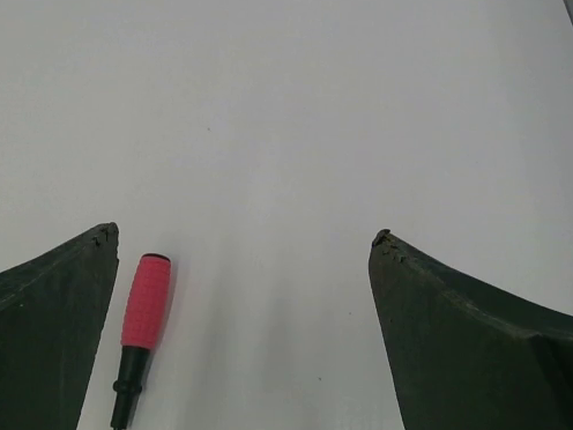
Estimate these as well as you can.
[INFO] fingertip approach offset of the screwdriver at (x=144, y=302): 34 mm.
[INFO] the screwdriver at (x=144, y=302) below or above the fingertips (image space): Below.
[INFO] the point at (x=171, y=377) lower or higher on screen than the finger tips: Lower.
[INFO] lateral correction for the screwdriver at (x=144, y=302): Left.
